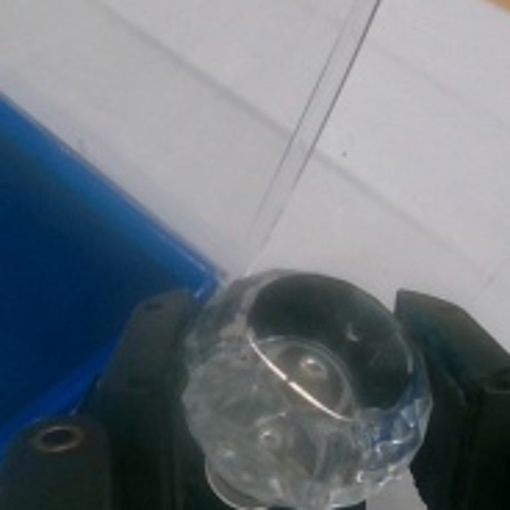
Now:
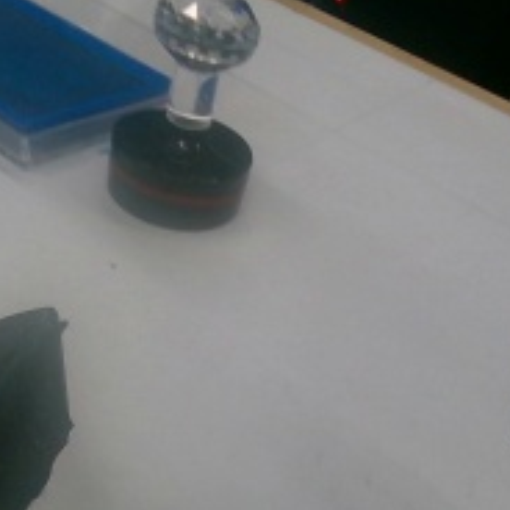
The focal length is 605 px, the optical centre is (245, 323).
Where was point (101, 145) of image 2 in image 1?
hidden
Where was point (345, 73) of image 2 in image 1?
[505, 109]
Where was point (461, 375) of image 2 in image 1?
out of view
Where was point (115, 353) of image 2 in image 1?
out of view
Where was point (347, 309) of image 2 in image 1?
out of view
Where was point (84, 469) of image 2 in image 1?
out of view
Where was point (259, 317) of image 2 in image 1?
out of view
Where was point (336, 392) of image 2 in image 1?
out of view
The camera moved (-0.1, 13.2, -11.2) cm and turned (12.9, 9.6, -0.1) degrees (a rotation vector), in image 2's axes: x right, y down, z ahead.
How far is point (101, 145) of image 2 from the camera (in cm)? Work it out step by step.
In image 1: hidden, so can't triangulate
Depth by eye ≈ 24.9 cm
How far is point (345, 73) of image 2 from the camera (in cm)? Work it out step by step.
In image 1: (505, 109)
Lens distortion: small
With the camera's turn undone = (505, 109) rotated by (-12.9, -9.6, 0.1) degrees = (382, 261)
Disparity in y = 261 - 73 = 188 px
Pixels from centre = 261 - 323 = -62 px
Depth = (focal length · move down - pixels from centre · move ahead) / disparity = (605 · 13.2 - (-62) · (-11.2)) / 188 = (7986 - 694.4) / 188 = 7291.6 / 188 = 38.8 cm
